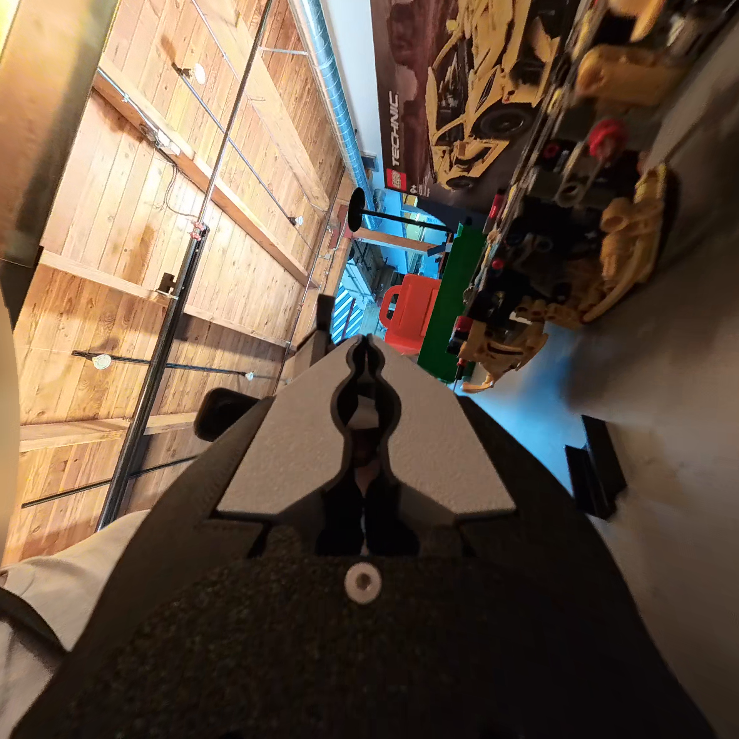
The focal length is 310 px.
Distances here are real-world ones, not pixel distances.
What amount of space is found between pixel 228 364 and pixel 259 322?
84.2 cm

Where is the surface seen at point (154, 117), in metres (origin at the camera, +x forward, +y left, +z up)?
(2.268, 1.570, 1.840)

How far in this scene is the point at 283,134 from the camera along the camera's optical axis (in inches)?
151.02

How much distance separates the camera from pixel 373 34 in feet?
1.269

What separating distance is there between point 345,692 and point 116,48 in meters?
3.623

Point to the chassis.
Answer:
[560,248]

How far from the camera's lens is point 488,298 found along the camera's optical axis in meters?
0.167

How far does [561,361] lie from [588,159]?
0.132 meters

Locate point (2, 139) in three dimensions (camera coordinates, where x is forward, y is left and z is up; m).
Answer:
(1.383, 1.639, 1.024)

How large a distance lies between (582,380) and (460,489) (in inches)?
5.20

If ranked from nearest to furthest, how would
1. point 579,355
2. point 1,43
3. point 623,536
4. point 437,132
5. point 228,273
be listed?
point 623,536 < point 579,355 < point 437,132 < point 1,43 < point 228,273

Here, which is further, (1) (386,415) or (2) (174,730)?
(1) (386,415)

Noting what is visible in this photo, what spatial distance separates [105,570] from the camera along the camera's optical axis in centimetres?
26.7

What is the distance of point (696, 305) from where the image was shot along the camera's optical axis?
102 millimetres

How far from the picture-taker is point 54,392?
2417mm

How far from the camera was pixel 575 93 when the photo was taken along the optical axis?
85 mm

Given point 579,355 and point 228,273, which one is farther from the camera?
point 228,273

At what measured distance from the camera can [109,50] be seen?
7.056 ft
